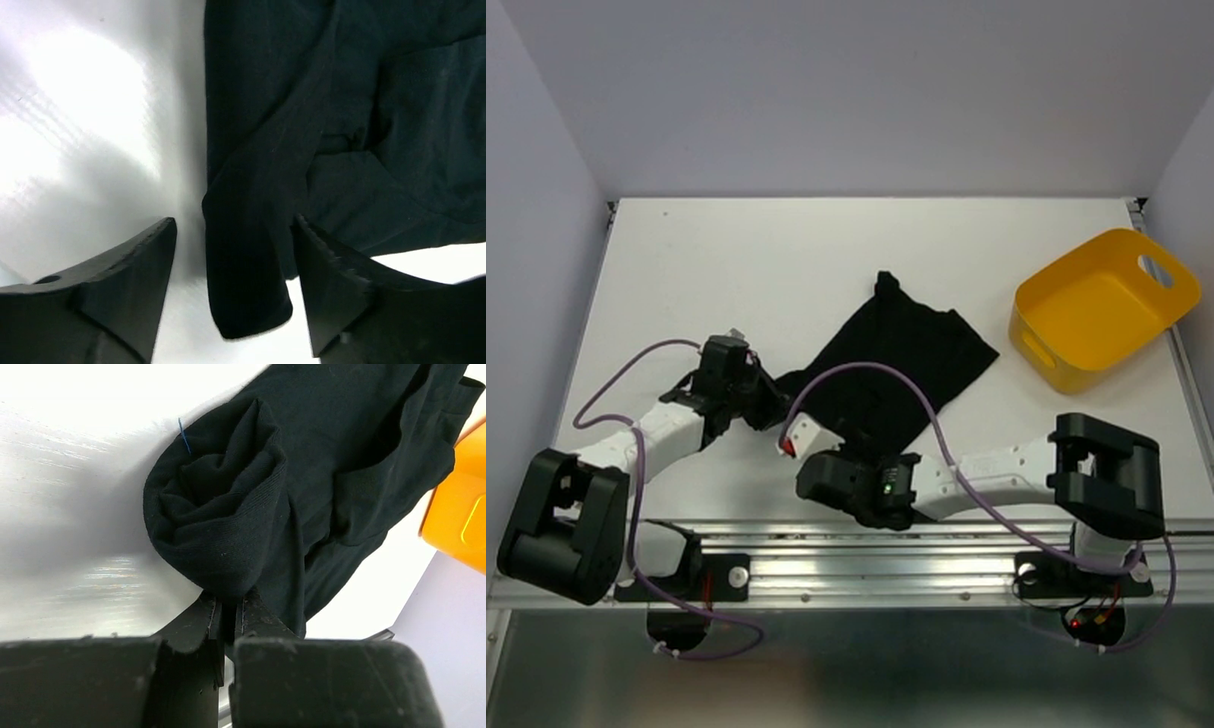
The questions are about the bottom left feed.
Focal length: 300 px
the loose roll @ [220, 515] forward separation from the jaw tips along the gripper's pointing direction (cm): 0.7
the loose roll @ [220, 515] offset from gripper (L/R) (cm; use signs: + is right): -0.4
